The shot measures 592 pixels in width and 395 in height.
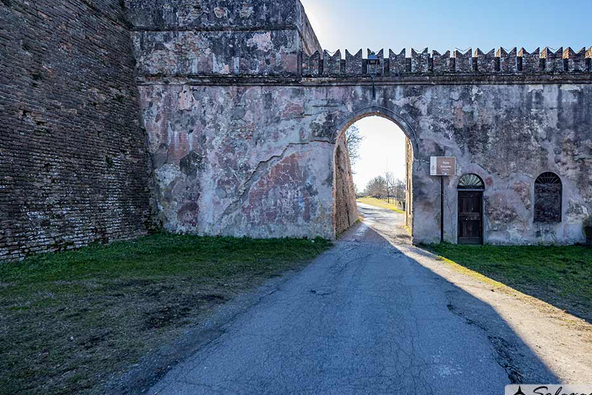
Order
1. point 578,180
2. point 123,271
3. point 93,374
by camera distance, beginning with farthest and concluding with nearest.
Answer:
1. point 578,180
2. point 123,271
3. point 93,374

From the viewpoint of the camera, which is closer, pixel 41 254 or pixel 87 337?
pixel 87 337

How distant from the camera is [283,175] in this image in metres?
12.2

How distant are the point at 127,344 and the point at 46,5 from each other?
10038 millimetres

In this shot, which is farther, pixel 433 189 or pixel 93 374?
pixel 433 189

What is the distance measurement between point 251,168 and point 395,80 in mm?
5965

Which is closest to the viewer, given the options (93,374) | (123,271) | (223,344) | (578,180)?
(93,374)

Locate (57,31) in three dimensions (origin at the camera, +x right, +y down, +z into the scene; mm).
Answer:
(-6720, -4693, 9668)

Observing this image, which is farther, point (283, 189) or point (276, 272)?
point (283, 189)

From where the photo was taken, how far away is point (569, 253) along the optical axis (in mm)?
9524

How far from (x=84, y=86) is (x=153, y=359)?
9.74 m

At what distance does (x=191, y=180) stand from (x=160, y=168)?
1.25 metres

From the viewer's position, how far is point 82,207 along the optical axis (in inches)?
397

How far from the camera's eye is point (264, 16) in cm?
1209

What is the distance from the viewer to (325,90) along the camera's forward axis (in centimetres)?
1194

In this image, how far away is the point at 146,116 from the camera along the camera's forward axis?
1276 centimetres

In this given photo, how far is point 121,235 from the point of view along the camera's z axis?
37.3ft

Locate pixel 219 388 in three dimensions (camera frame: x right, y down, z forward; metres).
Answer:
(-0.69, 1.73, 3.18)

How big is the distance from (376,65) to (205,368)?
36.1 ft

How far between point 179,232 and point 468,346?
10767mm

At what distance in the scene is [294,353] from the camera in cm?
387

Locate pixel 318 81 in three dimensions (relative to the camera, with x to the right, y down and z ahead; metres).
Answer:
(0.81, -4.15, 11.87)

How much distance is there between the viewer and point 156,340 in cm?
422
